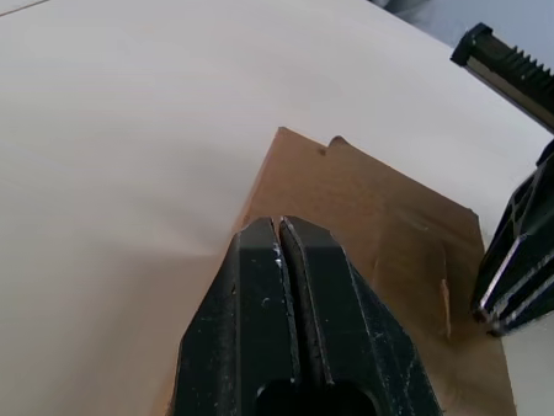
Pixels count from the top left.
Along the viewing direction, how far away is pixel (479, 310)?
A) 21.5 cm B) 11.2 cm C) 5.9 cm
B)
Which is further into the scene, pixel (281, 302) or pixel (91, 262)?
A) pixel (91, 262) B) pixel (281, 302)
A)
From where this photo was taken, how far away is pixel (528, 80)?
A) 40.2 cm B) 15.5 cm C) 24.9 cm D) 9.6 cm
B)
